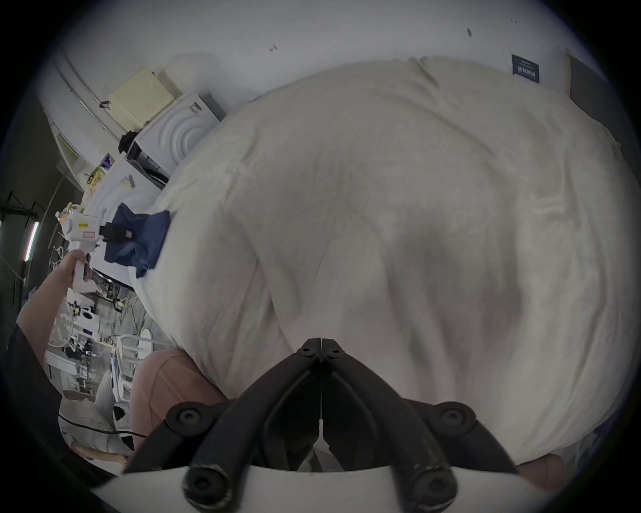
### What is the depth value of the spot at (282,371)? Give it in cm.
Around 7.3 cm.

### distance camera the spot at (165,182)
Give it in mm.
823 mm, roughly.

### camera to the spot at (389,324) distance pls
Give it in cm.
Estimated at 14.0 cm.

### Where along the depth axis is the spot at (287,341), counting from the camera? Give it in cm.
About 17.2 cm from the camera.

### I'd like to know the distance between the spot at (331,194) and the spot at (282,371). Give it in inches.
It's about 7.4 in.

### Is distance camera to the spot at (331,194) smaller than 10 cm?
No

